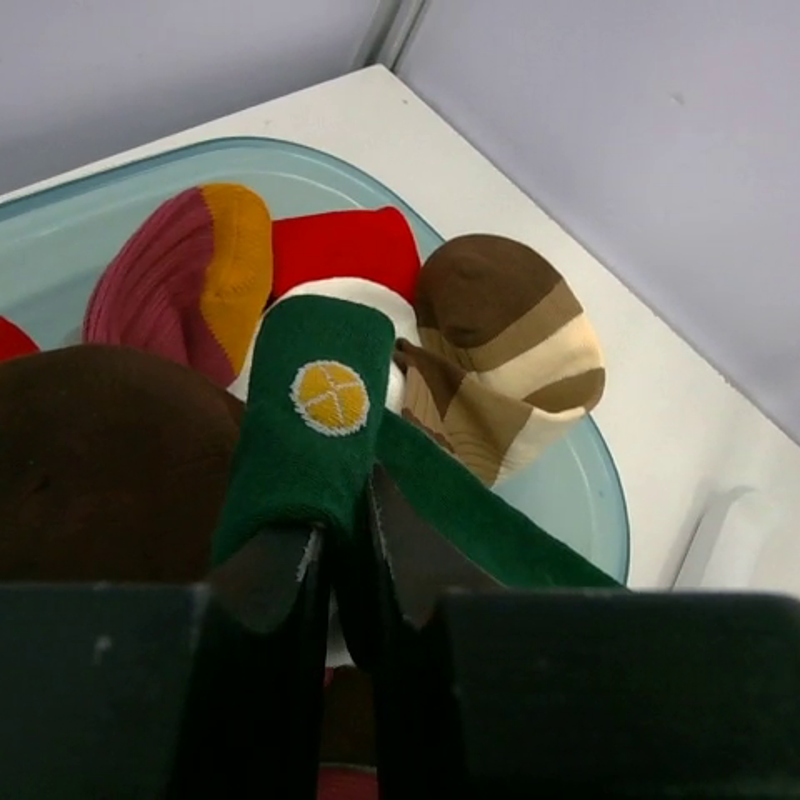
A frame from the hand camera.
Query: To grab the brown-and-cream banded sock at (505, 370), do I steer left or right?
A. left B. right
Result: B
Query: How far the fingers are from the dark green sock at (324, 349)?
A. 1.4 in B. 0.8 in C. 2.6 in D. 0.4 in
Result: A
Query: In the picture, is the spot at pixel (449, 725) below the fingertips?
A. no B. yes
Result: B
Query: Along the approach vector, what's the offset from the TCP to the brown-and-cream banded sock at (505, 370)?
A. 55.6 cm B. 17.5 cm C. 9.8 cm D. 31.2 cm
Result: C
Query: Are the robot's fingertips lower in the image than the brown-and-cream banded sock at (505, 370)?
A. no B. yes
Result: B
